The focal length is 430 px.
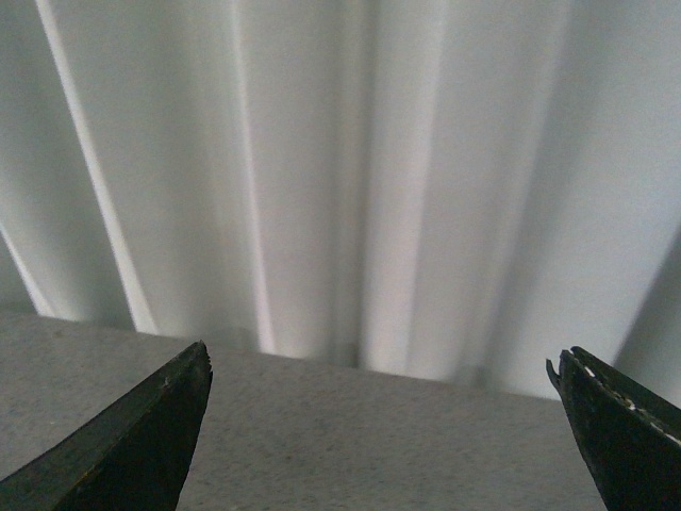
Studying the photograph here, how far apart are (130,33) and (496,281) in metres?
0.414

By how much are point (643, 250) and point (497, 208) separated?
0.126 m

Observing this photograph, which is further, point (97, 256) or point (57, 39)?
point (97, 256)

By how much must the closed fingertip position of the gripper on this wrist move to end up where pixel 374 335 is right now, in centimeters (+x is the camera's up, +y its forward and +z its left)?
(-6.0, 36.8, -2.9)

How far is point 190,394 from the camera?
0.089 m

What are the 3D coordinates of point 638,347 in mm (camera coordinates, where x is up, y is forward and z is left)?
(-93, 451, -320)

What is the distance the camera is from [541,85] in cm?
32.7

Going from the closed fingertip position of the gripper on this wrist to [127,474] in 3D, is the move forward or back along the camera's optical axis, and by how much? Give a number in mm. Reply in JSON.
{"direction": "back", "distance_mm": 31}

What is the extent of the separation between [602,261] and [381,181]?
0.211 m

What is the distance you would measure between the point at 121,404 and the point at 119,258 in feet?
1.462

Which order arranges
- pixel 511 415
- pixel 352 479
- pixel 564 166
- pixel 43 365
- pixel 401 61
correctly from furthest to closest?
1. pixel 43 365
2. pixel 511 415
3. pixel 352 479
4. pixel 564 166
5. pixel 401 61

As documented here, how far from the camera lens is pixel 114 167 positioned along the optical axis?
16.48 inches

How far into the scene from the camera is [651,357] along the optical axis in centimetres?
44.4

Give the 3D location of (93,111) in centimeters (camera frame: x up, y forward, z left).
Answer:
(13.8, 38.7, 22.9)

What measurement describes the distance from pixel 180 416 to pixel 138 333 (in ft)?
1.785

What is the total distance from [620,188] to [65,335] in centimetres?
65.5

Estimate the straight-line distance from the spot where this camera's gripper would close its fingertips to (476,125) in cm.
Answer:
28.9

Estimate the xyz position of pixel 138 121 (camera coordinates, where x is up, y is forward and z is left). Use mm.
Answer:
(134, 405, 194)

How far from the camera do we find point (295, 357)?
0.524 metres

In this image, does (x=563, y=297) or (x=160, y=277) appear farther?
(x=160, y=277)

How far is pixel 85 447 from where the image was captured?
0.066m

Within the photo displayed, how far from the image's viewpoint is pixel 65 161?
1.510ft

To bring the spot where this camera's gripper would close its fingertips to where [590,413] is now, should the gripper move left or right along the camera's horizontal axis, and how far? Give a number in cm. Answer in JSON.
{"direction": "right", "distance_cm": 4.3}

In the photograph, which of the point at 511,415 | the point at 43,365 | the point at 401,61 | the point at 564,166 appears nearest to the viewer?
the point at 401,61

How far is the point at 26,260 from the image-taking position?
1.678 feet

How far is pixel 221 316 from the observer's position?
1.827ft

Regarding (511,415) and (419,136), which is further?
(511,415)
